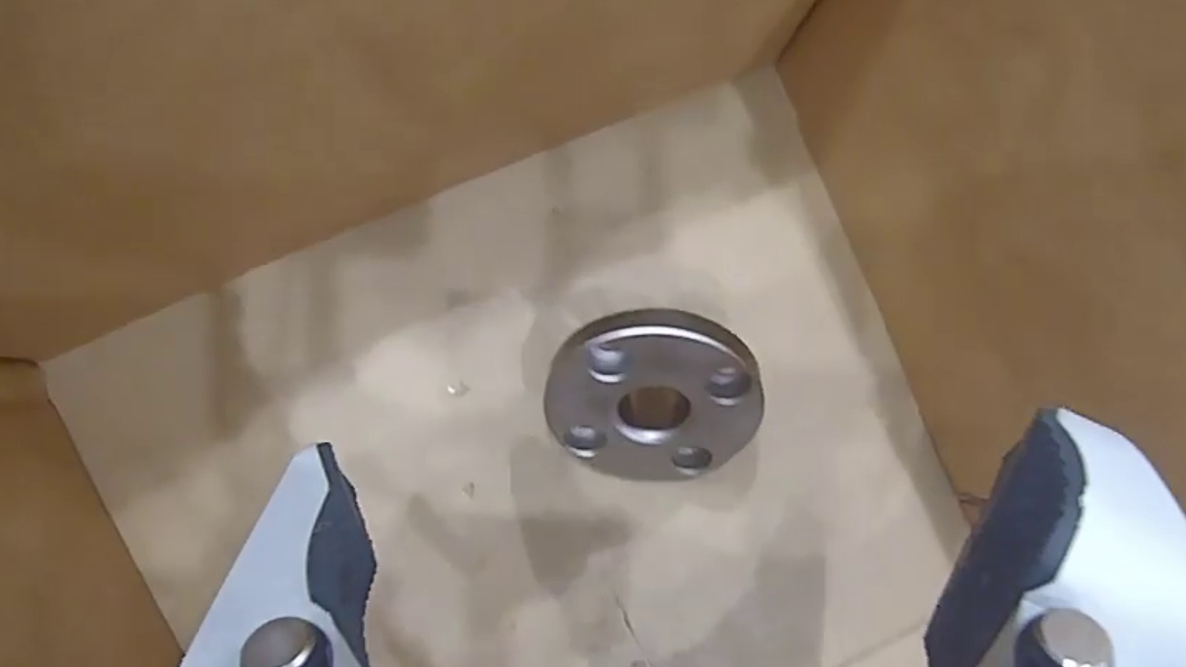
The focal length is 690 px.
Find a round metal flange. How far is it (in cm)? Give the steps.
Position in the image: (641, 392)
Endpoints: (545, 395), (761, 395)
Size in pixels = 761 - 545 = 216 px
True size ≈ 5.3 cm
Depth = focal length · true size / size in pixels = 690 · 5.3 / 216 = 16.9 cm
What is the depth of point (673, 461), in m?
0.192
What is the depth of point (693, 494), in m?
0.205
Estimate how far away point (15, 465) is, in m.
0.161
